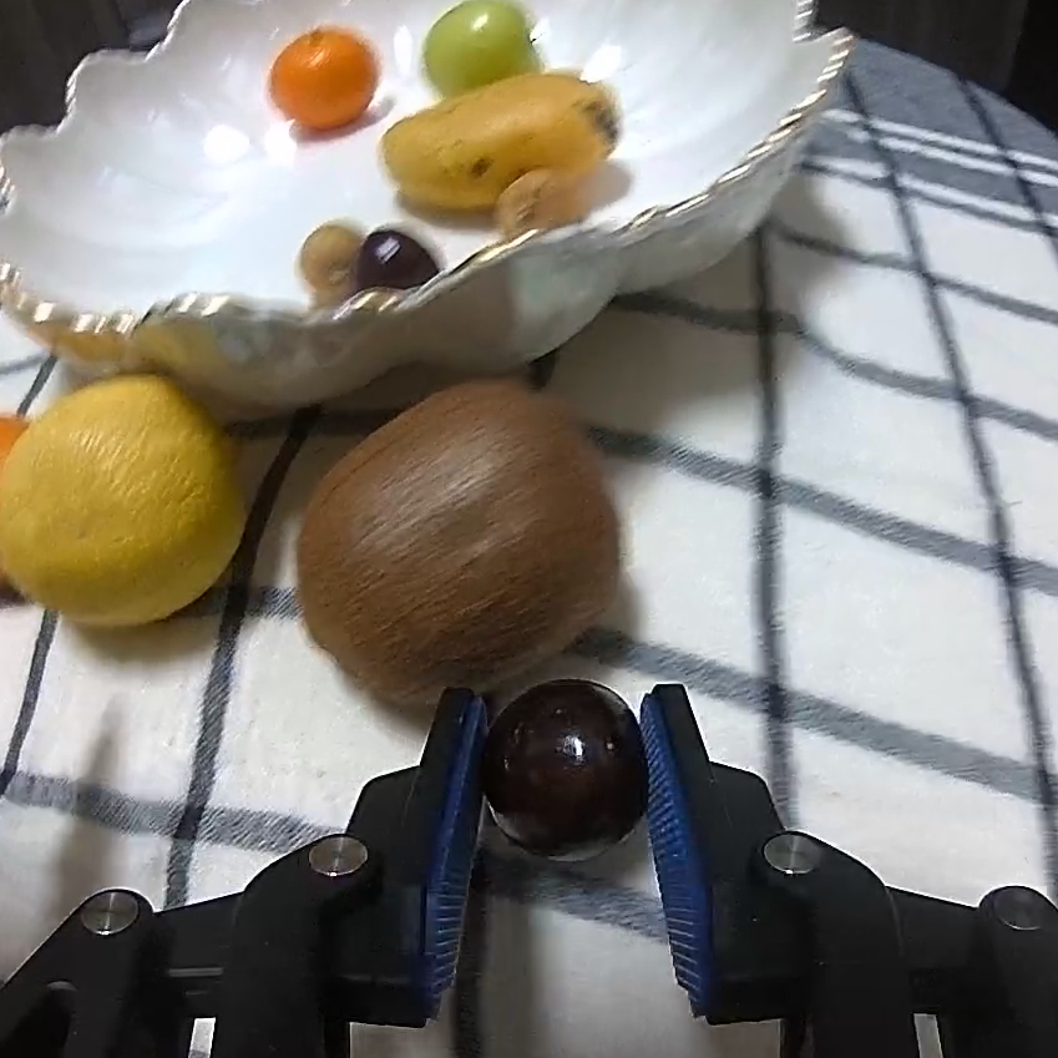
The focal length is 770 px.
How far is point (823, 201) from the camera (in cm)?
24.4
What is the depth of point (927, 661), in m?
0.149
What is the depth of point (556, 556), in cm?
12.6
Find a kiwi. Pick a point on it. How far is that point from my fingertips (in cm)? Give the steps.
Where the fingertips would meet: at (566, 719), depth ~ 12.9 cm
Kiwi: at (461, 541), depth ~ 12.3 cm
Forward = object depth - fingertip depth = 12.3 - 12.9 = -0.6 cm
Right of the fingertips ~ -1.7 cm
Down from the fingertips ~ -3.1 cm
Distance = sqrt(forward**2 + right**2 + down**2) = sqrt((-0.6)**2 + (-1.7)**2 + (-3.1)**2) = 3.6 cm
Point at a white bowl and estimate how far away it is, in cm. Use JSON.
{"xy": [143, 232], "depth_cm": 24.2}
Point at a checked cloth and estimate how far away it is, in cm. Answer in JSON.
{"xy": [960, 570], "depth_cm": 16.0}
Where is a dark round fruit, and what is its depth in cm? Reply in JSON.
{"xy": [565, 760], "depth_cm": 10.6}
